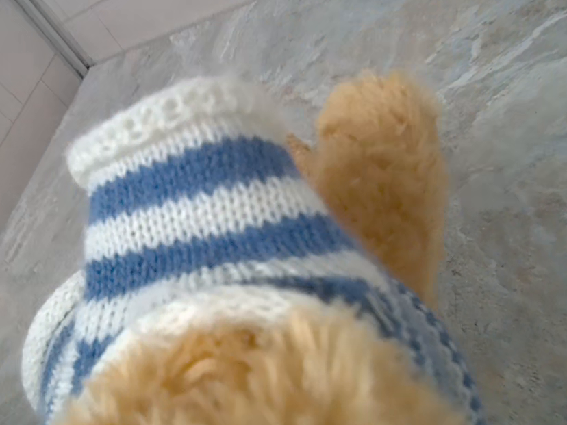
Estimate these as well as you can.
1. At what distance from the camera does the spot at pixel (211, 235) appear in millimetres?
81
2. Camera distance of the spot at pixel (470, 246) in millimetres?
330
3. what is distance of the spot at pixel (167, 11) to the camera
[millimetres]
708
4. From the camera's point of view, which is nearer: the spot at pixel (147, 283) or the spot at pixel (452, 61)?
spot at pixel (147, 283)
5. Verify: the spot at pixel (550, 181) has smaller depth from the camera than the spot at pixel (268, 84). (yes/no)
Yes
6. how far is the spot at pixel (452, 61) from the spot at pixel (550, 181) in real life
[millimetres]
134
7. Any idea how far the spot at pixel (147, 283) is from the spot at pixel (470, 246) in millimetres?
289
